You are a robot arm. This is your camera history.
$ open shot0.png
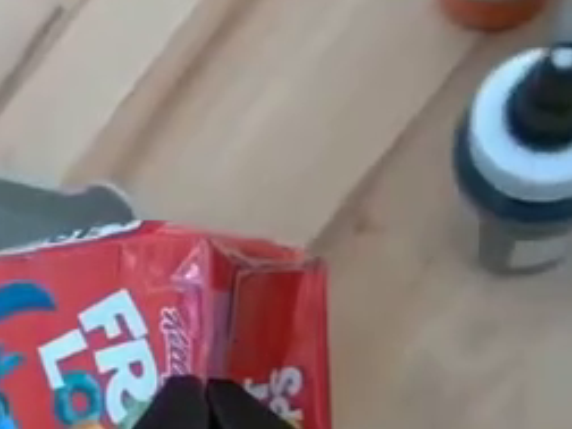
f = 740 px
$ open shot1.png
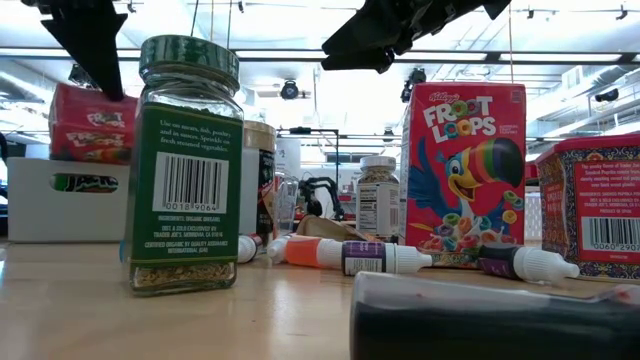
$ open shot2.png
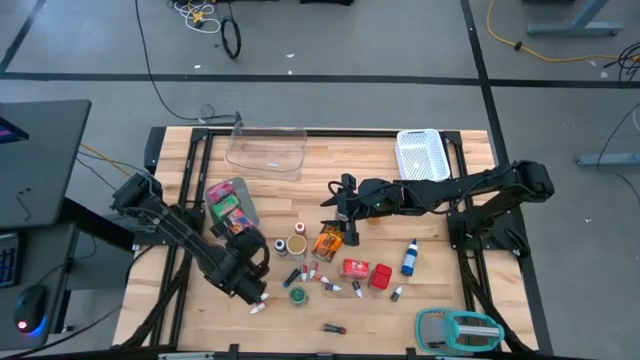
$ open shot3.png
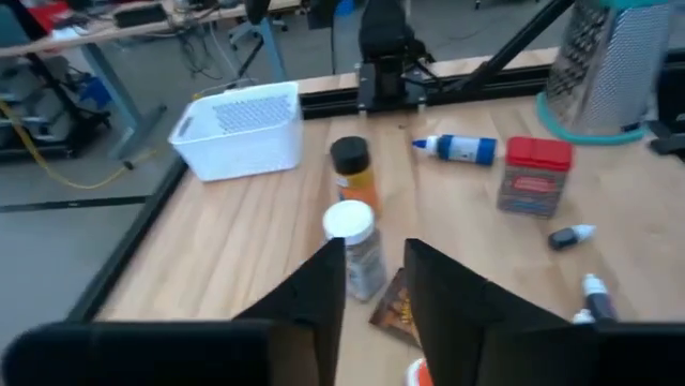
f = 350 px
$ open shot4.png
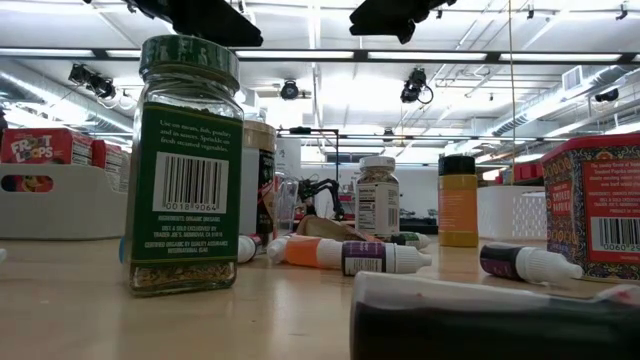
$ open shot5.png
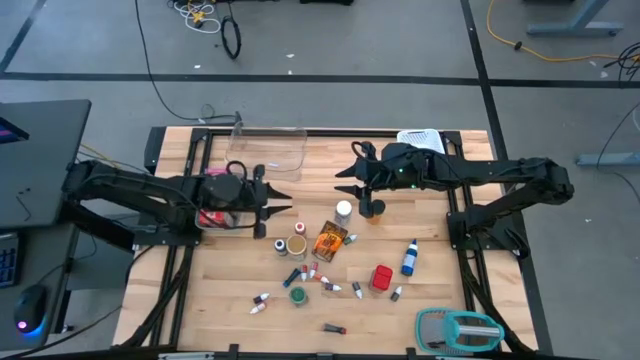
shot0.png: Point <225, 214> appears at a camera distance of 26.4 centimeters.
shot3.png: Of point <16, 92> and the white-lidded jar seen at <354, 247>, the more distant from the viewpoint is point <16, 92>.
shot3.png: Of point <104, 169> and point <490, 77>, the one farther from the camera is point <104, 169>.
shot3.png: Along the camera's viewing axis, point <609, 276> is 34.2 centimeters out.
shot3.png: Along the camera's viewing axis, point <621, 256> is 35.4 centimeters out.
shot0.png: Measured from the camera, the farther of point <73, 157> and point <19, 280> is point <73, 157>.
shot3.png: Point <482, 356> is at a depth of 5.9 centimeters.
